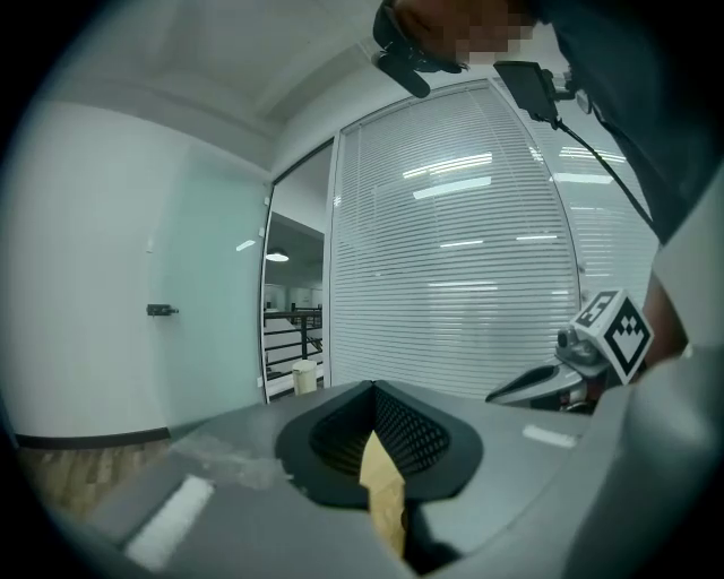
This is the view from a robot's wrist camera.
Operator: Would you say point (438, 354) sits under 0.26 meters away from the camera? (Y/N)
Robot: N
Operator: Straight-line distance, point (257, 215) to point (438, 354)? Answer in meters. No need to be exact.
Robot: About 1.76 meters apart.
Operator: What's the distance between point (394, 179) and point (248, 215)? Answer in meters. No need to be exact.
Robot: About 1.31 meters, straight-line.
